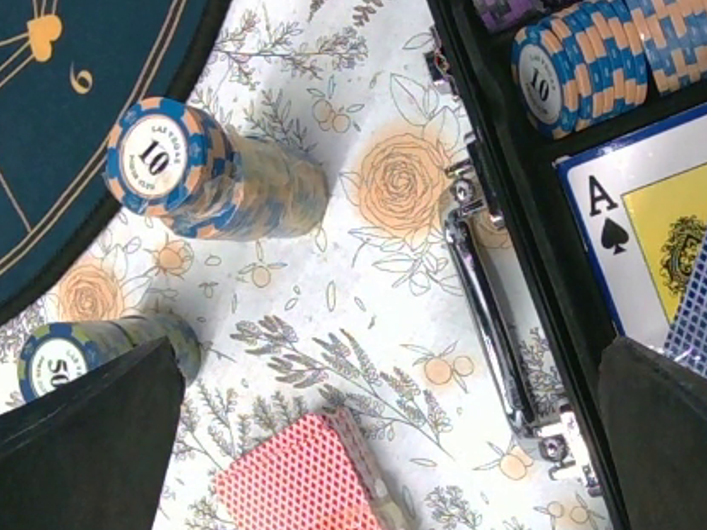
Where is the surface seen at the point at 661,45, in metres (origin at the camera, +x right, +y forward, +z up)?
(0.094, 0.220, 0.067)

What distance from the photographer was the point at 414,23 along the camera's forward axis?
29.8 centimetres

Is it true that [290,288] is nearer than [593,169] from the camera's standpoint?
No

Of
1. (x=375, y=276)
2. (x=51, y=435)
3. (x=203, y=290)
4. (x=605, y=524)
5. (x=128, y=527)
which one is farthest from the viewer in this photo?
(x=203, y=290)

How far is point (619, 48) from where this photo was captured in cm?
22.5

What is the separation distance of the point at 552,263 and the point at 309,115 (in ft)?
0.434

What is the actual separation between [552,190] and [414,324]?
0.083 metres

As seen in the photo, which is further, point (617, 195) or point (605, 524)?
point (605, 524)

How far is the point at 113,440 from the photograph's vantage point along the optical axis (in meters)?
0.116

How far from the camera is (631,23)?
0.222 metres

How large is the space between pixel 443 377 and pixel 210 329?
0.367 feet

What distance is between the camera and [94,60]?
1.169 feet

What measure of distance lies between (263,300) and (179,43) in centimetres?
12.2

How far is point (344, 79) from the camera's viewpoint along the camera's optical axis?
1.020 feet

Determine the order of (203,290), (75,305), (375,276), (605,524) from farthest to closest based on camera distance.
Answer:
(75,305) → (203,290) → (375,276) → (605,524)

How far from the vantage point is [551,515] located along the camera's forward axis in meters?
0.282

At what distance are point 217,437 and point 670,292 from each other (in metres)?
0.208

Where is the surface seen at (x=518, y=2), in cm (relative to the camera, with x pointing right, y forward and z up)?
(5.6, 24.5, 8.8)

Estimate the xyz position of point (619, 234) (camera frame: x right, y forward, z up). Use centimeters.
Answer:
(8.9, 24.3, 1.0)

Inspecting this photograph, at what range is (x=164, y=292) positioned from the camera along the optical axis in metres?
0.350

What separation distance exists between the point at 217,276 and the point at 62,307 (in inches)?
3.64

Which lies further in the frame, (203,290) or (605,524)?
(203,290)

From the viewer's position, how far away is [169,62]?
339mm
